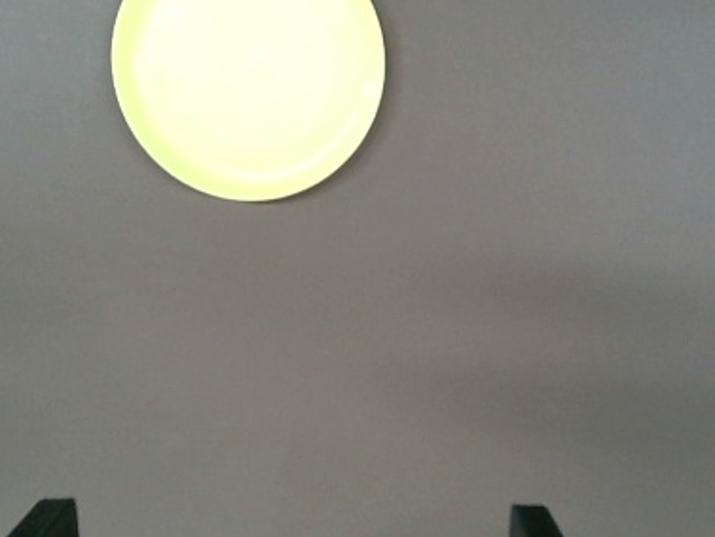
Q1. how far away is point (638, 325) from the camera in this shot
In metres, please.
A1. 0.548

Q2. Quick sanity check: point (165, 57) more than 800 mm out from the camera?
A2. nope

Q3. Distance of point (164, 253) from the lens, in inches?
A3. 21.2

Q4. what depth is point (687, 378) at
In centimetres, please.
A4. 55.8

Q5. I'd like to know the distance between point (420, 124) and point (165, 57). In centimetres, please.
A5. 18.2

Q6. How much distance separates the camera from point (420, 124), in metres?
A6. 0.517

